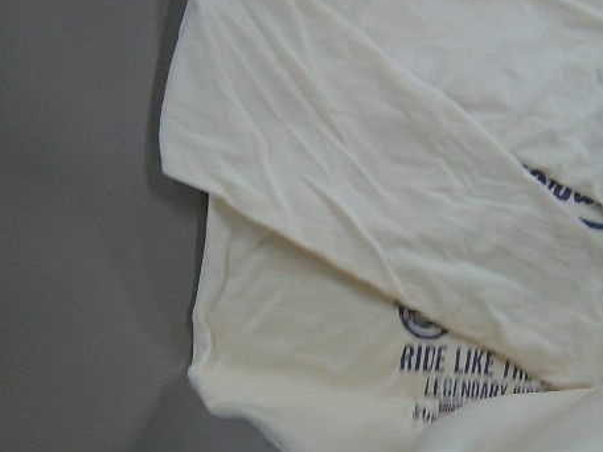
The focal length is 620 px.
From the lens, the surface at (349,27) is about 37.9 cm away.
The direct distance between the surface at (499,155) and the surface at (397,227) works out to 9.1 cm.
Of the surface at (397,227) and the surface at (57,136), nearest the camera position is the surface at (57,136).
